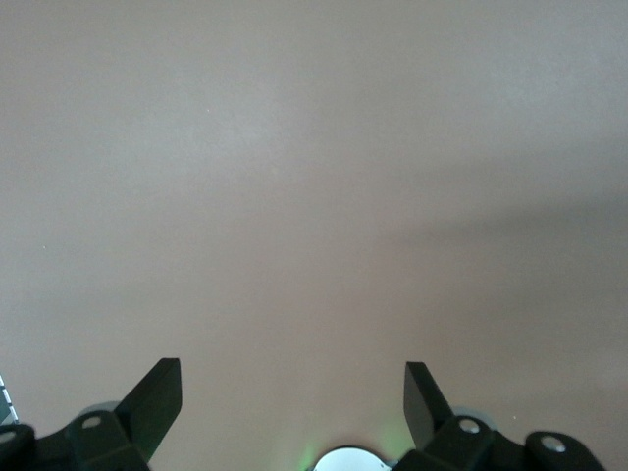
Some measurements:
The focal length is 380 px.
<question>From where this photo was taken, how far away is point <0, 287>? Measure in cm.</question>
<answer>Somewhere near 68.7 cm.</answer>
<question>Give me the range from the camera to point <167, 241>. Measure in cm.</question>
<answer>It's 64.1 cm away.</answer>
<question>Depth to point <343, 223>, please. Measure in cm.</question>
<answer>60.9 cm or so.</answer>
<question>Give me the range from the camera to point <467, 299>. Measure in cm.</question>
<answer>The camera is 62.2 cm from point <467, 299>.</answer>
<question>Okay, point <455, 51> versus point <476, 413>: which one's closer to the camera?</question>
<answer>Point <455, 51> sits closer.</answer>
